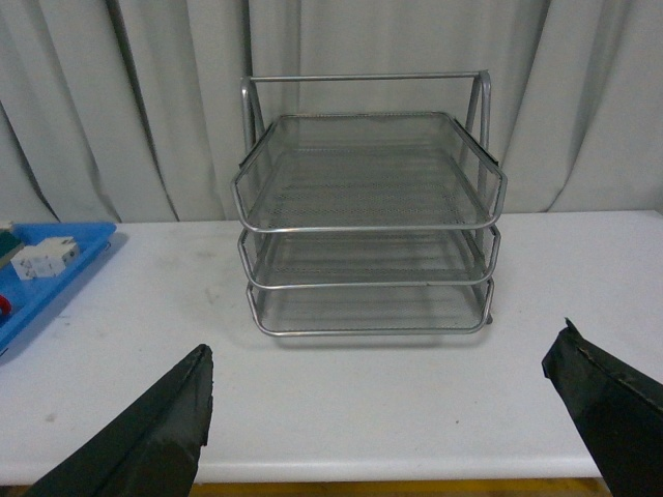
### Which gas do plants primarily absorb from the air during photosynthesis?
Carbon dioxide

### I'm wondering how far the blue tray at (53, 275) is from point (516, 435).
Approximately 62.5 cm.

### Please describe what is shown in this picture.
A three-tier metal mesh rack stands on a white table before pale curtains, with a blue tray of small items at the left and two dark gripper fingers in the foreground.

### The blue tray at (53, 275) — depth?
Approximately 59.1 cm.

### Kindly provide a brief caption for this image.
Tiered mesh rack on a white table

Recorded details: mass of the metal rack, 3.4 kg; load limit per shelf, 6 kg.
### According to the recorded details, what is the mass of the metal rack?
3.4 kg

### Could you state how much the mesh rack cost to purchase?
The price cannot be determined from the photo.

